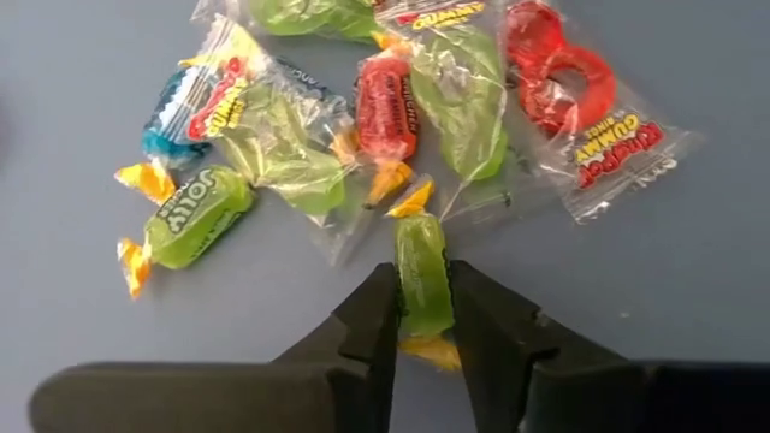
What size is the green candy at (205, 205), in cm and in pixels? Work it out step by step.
Real span ≈ 3.4 cm
Opposite edges: (151, 258), (237, 175)
Span in pixels = sqrt((237 - 151)^2 + (258 - 175)^2) = 120 px
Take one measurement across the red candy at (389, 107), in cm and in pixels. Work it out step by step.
Real span ≈ 1.7 cm
Opposite edges: (356, 111), (413, 105)
Span in pixels = sqrt((413 - 356)^2 + (111 - 105)^2) = 57 px
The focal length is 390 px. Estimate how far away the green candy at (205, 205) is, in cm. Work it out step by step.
Depth = focal length * real span / span in pixels = 390 * 3.4 / 120 = 11.1 cm
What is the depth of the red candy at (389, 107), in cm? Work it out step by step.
Depth = focal length * real span / span in pixels = 390 * 1.7 / 57 = 11.6 cm
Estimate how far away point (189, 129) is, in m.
0.111
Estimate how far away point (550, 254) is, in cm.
10.4
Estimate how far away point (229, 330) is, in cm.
10.8
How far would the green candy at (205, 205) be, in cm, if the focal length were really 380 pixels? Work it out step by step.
Depth = focal length * real span / span in pixels = 380 * 3.4 / 120 = 10.8 cm
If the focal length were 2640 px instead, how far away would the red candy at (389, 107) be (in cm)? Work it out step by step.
Depth = focal length * real span / span in pixels = 2640 * 1.7 / 57 = 78.7 cm
